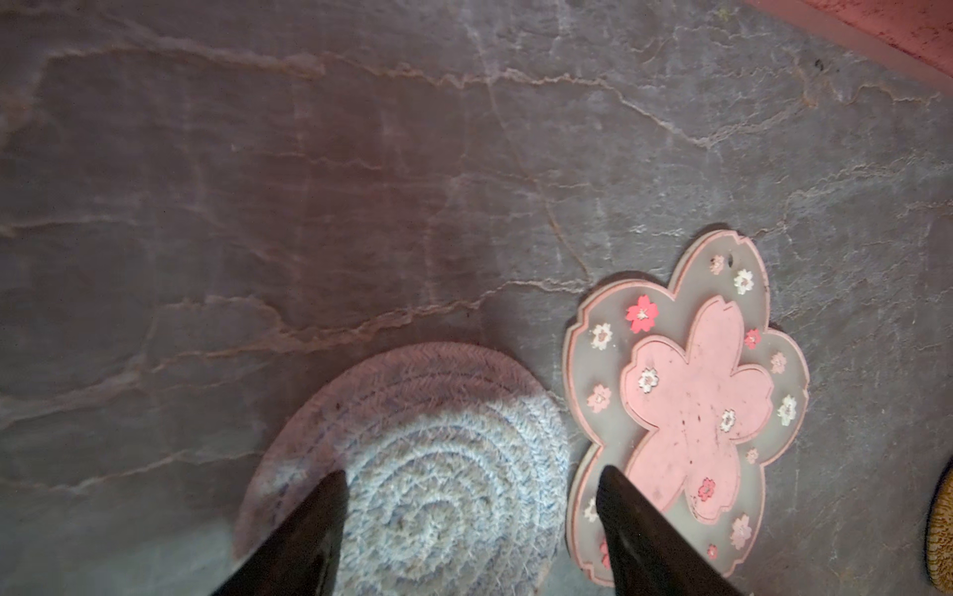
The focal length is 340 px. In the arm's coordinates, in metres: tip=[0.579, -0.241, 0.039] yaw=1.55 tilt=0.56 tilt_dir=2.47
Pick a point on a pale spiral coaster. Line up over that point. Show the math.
Pale spiral coaster: at (438, 423)
Where the gripper would land: (457, 461)
Offset right in the image ≈ -0.006 m
Offset up in the image ≈ 0.013 m
Image right, in the arm's axes = (cos(yaw), sin(yaw)) = (cos(1.55), sin(1.55)) = (0.021, 1.000)
Image up, in the arm's axes = (-sin(yaw), cos(yaw)) = (-1.000, 0.021)
Move = offset right × image right + offset up × image up = -0.006 × (0.021, 1.000) + 0.013 × (-1.000, 0.021) = (-0.013, -0.006) m
New position = tip + move = (0.579, -0.241) + (-0.013, -0.006) = (0.566, -0.247) m
Length of the move = √((-0.013)² + (-0.006)²) = 0.014 m
Lined up to begin with (within 0.02 m)? 0.014 < 0.02, so yes
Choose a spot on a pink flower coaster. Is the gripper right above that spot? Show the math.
Pink flower coaster: at (686, 394)
Where the gripper would land: (457, 461)
Offset right in the image ≈ 0.108 m
Offset up in the image ≈ 0.008 m
Image right, in the arm's axes = (cos(yaw), sin(yaw)) = (cos(1.55), sin(1.55)) = (0.021, 1.000)
Image up, in the arm's axes = (-sin(yaw), cos(yaw)) = (-1.000, 0.021)
Move = offset right × image right + offset up × image up = 0.108 × (0.021, 1.000) + 0.008 × (-1.000, 0.021) = (-0.006, 0.108) m
New position = tip + move = (0.579, -0.241) + (-0.006, 0.108) = (0.573, -0.133) m
Length of the move = √((-0.006)² + 0.108²) = 0.108 m
Lined up (within 0.02 m)? 0.108 ≥ 0.02, so no
